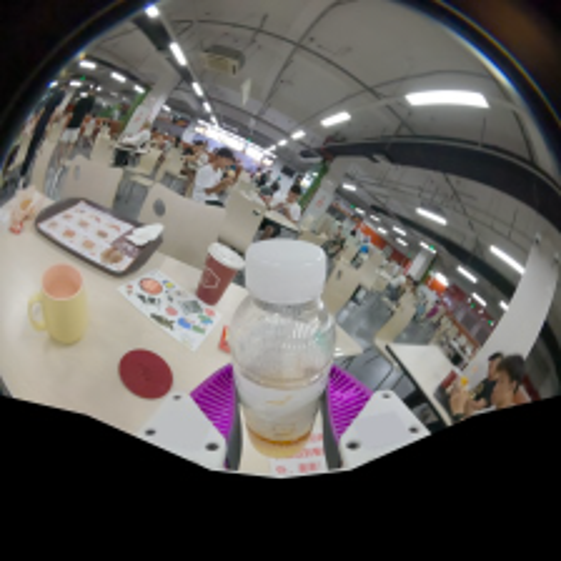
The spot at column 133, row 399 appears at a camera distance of 8.4 inches.
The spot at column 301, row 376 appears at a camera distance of 3.6 inches.
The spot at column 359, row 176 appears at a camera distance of 261.2 inches.
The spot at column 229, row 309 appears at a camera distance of 21.2 inches.
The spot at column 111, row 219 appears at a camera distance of 20.5 inches.
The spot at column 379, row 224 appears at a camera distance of 307.1 inches.
